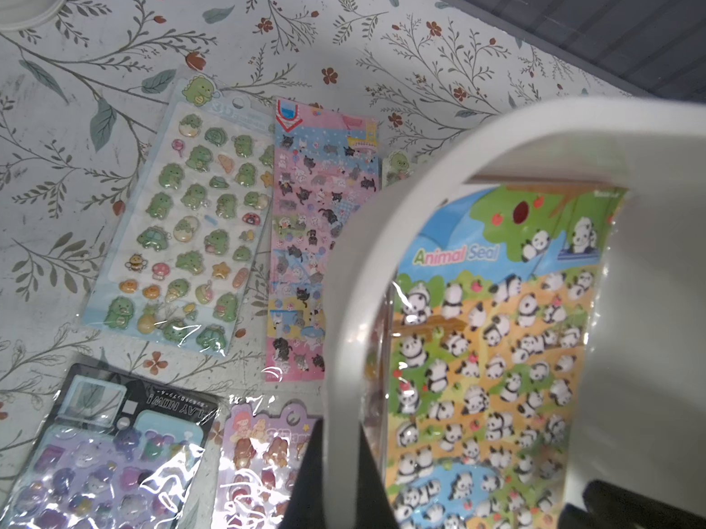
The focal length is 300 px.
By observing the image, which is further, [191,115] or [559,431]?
[191,115]

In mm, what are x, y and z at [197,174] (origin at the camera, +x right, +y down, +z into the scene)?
(-121, -66, 230)

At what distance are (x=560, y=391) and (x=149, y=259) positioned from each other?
253mm

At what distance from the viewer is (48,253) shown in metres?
0.19

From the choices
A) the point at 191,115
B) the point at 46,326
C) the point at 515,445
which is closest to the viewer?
the point at 515,445

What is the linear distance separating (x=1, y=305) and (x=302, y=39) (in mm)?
300

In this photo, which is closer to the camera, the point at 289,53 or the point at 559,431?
the point at 559,431

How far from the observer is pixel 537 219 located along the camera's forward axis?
0.389ft

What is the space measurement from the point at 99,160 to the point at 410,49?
0.30 meters

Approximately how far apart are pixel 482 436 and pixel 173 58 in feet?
1.05

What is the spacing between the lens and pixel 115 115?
217 mm

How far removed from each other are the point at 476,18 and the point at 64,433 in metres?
0.53

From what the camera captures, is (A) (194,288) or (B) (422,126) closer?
(A) (194,288)

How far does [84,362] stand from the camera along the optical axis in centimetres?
18.6

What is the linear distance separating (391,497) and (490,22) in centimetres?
46.6

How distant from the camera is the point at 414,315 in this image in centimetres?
11.2

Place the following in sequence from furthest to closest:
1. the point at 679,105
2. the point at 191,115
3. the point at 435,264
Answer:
the point at 191,115 > the point at 435,264 > the point at 679,105

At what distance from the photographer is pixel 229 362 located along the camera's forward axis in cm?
21.6

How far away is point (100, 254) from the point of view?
0.20m

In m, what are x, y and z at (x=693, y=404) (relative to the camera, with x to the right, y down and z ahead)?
(0.131, 0.050, 0.125)

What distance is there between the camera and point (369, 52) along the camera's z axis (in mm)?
305

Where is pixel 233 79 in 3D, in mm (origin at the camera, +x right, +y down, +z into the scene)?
(-102, -148, 253)

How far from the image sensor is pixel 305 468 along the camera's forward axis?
7.3cm
